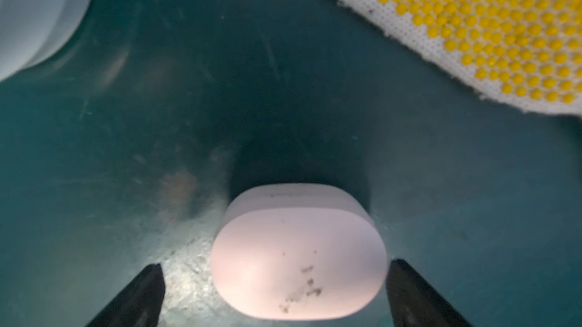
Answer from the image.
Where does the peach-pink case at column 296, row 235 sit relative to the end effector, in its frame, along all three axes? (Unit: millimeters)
right 10 mm / up 19 mm / back 0 mm

